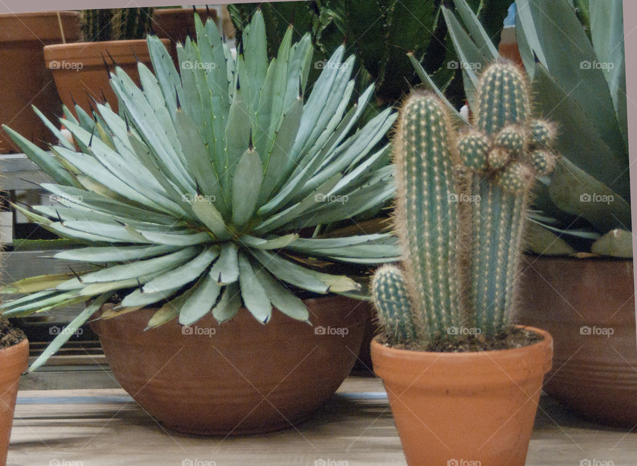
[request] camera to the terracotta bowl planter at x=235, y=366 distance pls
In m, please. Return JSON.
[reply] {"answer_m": 1.070}
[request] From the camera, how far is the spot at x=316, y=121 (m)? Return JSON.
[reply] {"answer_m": 1.168}
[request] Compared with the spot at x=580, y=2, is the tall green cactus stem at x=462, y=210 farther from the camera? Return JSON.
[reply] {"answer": false}
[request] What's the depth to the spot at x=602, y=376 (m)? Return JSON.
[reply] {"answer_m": 1.071}
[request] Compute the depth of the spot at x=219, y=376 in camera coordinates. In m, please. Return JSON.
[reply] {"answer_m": 1.071}
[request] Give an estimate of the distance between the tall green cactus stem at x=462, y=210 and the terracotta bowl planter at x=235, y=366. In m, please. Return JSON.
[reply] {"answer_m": 0.300}
